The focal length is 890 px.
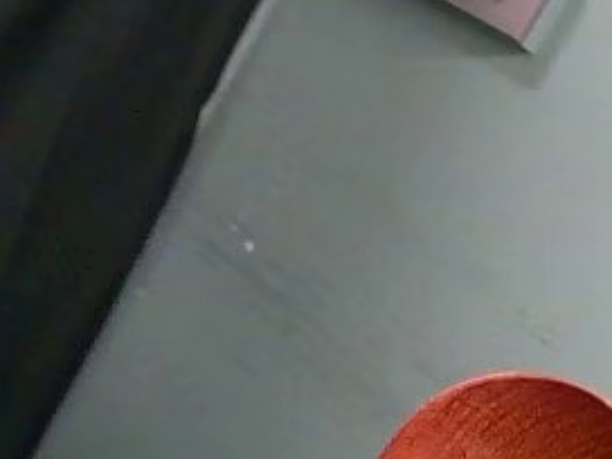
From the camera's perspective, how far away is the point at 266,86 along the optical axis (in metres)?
0.894

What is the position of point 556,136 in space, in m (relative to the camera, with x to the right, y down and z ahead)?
(0.210, -0.078, 0.722)

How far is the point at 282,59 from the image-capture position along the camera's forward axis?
88.7cm

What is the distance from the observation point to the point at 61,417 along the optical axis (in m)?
0.989

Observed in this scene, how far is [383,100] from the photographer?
0.818 m

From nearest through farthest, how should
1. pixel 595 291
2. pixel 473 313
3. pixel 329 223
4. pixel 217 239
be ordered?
pixel 595 291 < pixel 473 313 < pixel 329 223 < pixel 217 239

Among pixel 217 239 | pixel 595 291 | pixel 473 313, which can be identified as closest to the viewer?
pixel 595 291

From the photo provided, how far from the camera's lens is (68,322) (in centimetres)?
93.3

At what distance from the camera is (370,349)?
2.621 feet

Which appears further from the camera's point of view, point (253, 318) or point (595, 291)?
point (253, 318)

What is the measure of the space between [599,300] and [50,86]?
53.3 centimetres

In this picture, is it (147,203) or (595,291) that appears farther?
(147,203)

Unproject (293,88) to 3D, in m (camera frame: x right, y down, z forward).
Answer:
(-0.011, -0.138, 0.876)

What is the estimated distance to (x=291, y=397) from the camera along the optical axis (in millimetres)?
838

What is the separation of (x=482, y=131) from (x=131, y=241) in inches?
14.64

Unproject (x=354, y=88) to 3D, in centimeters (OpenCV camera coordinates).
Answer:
(4.6, -13.3, 83.7)

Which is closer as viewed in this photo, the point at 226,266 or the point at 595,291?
the point at 595,291

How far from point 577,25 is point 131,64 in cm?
41.8

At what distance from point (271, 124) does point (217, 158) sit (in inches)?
2.78

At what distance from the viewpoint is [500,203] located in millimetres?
745

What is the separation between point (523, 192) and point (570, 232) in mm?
55

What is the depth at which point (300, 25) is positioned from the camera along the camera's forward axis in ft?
2.883

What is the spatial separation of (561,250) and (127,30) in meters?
0.450
